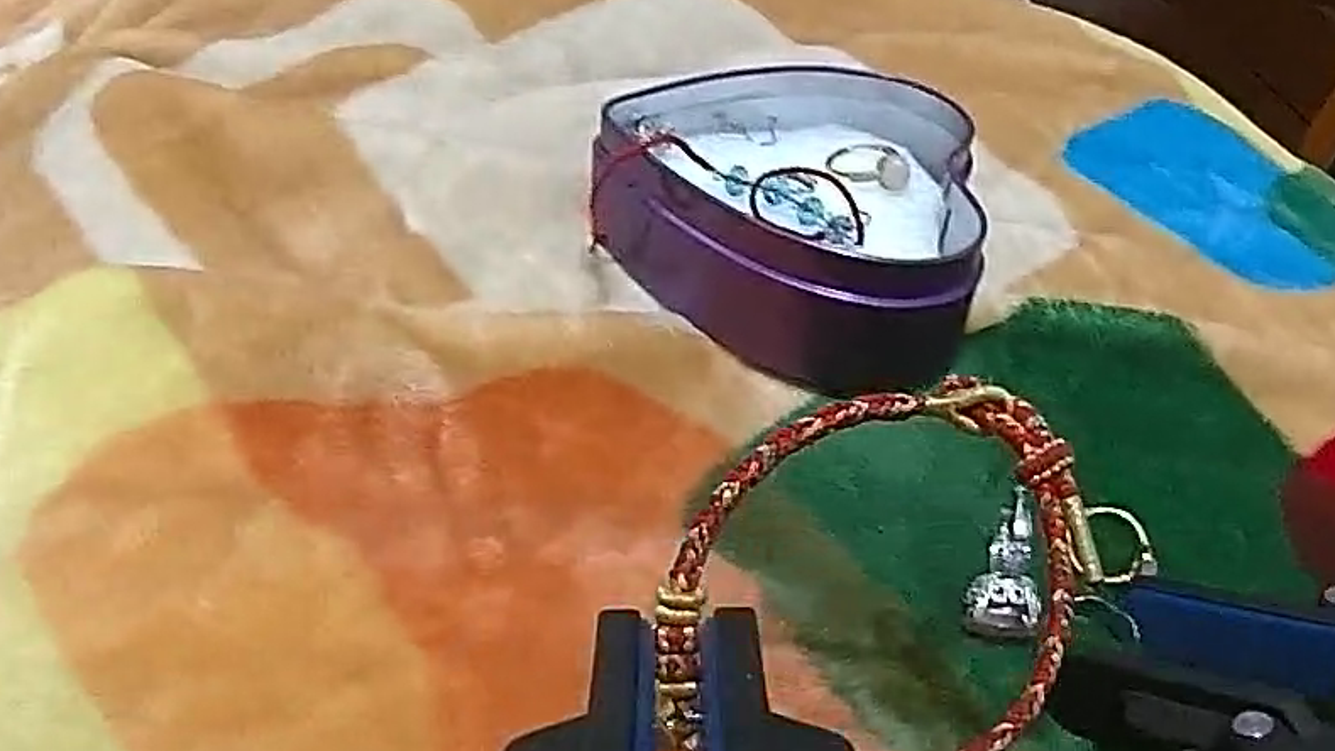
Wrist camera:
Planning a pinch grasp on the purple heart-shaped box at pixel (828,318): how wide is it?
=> 0.093 m
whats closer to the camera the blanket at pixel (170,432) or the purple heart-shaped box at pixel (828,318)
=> the blanket
